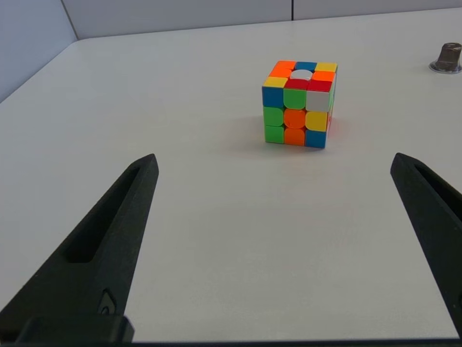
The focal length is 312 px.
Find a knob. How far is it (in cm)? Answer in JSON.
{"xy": [446, 58], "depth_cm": 36.8}
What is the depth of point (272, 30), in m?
0.541
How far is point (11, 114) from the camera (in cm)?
37.4
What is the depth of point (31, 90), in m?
0.422
